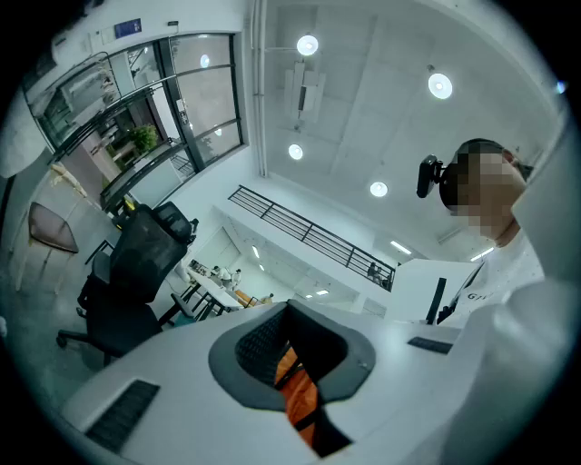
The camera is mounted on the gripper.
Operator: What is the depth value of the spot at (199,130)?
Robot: ~284.6 cm
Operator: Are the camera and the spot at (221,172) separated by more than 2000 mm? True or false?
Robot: true
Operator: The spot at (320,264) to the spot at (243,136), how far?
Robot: ~500.7 cm
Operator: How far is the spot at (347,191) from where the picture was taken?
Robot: ~486.1 cm
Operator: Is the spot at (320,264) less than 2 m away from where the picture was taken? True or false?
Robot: false
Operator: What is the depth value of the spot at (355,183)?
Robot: ~451.9 cm
